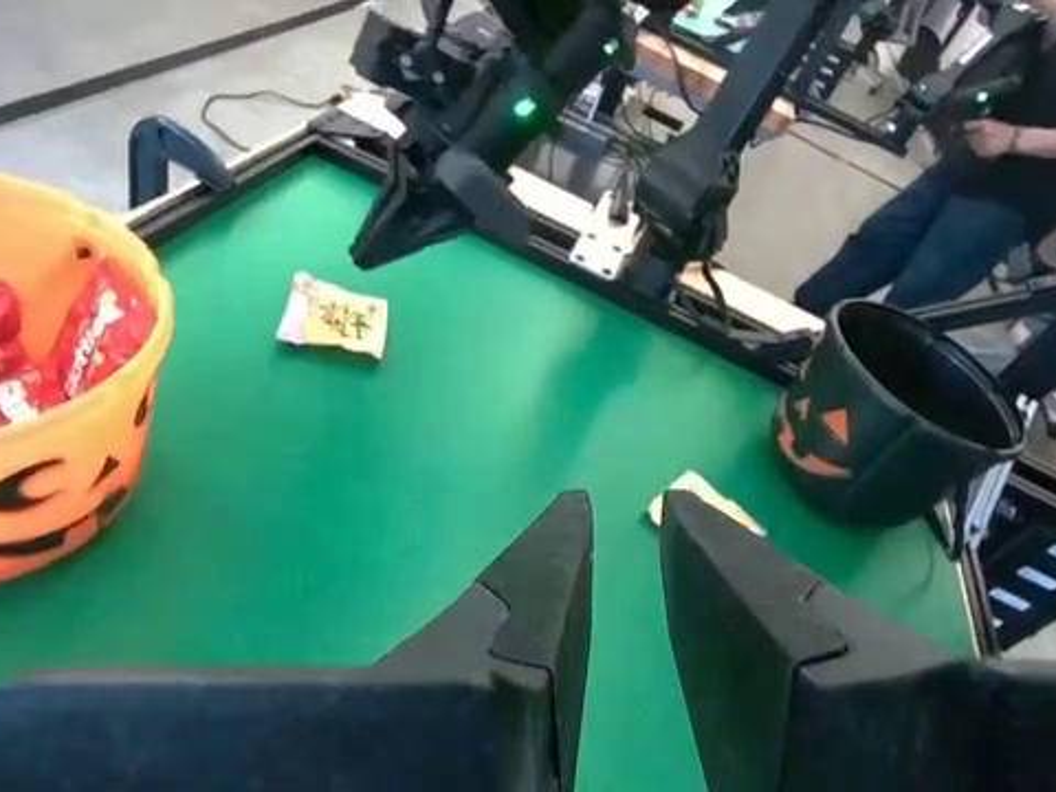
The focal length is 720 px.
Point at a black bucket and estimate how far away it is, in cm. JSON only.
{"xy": [898, 421], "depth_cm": 51.2}
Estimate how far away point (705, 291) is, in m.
0.783
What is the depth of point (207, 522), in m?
0.406
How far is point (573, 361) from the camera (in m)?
0.635
